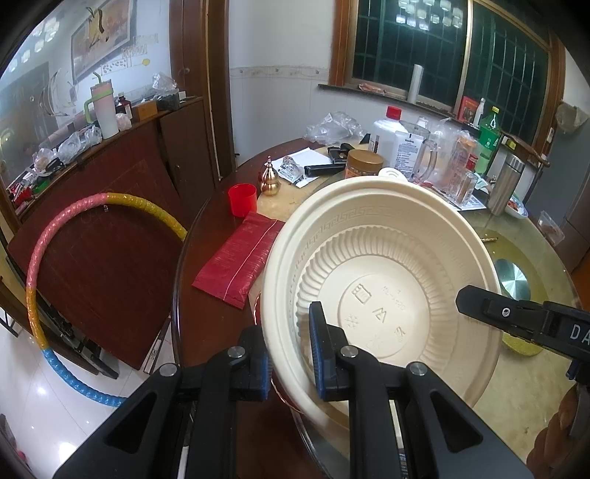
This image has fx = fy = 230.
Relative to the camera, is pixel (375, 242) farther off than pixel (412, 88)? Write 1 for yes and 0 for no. 0
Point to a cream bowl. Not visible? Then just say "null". (380, 291)
